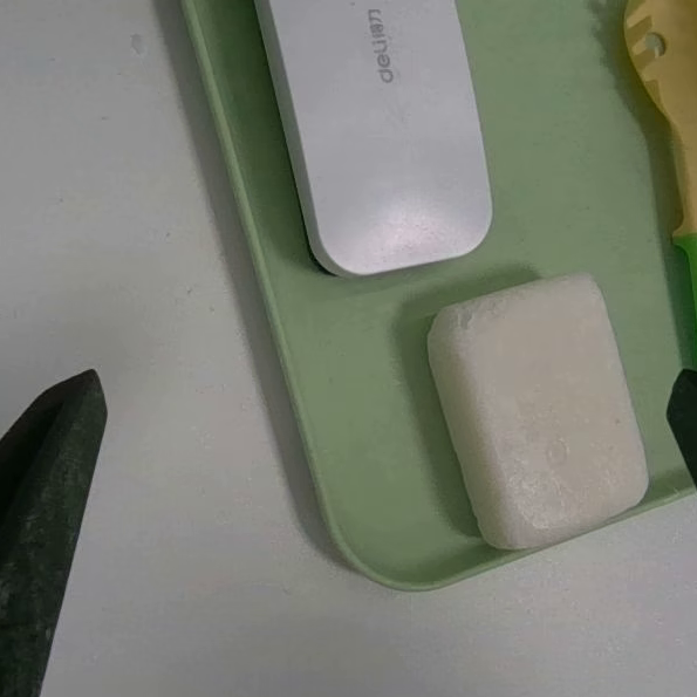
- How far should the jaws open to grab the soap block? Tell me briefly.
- The soap block: about 63 mm.
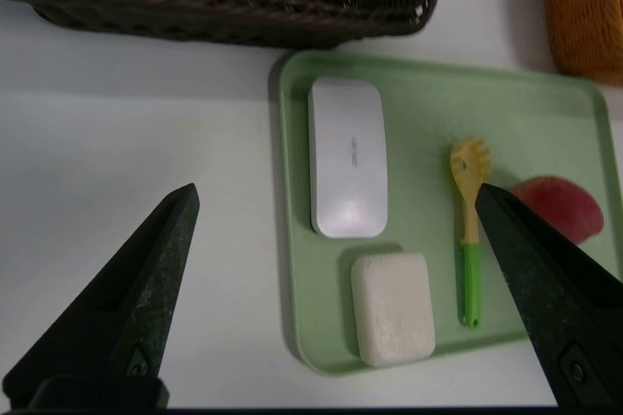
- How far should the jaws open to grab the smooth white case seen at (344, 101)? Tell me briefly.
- The smooth white case seen at (344, 101): about 62 mm.
